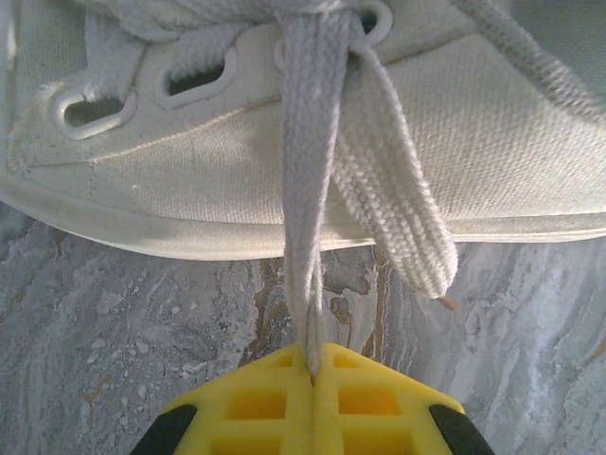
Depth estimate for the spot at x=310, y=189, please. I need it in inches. 2.7 inches
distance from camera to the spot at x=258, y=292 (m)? 0.135 meters
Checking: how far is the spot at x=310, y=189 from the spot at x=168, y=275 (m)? 0.091 meters
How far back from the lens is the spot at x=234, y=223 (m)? 0.098 meters
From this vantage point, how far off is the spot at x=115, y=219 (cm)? 10.1 centimeters
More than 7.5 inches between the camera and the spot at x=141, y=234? no
